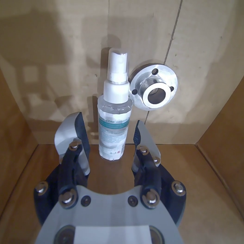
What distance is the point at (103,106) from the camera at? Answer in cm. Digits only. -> 11.5
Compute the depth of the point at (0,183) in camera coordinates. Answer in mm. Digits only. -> 97
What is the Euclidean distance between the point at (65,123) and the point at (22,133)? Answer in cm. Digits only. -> 8.8
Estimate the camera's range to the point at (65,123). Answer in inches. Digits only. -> 4.1
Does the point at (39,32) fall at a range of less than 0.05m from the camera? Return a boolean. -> false
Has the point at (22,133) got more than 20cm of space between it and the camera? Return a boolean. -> false
